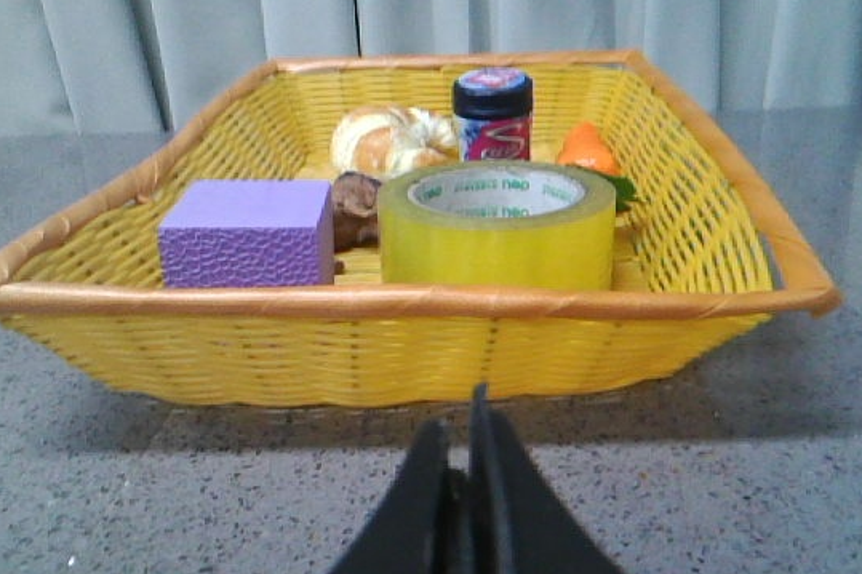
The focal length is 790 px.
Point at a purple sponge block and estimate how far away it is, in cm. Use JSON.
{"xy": [234, 232], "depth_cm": 30.1}
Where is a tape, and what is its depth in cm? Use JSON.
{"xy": [522, 224], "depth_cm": 31.9}
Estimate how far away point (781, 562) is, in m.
0.224
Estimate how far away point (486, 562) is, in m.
0.086
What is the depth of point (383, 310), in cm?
24.8
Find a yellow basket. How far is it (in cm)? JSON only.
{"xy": [362, 341], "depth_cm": 26.6}
